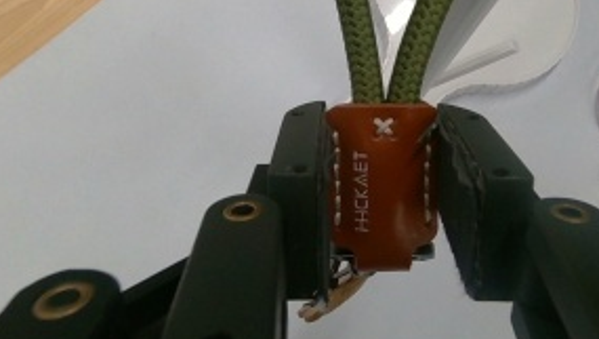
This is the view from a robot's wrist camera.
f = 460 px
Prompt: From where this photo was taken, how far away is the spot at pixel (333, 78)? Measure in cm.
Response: Roughly 32.2 centimetres.

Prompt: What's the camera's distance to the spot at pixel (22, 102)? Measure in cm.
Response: Approximately 31.0 centimetres.

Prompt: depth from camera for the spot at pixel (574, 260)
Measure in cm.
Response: I'd estimate 6.0 centimetres.

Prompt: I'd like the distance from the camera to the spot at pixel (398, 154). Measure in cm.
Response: About 9.2 centimetres.

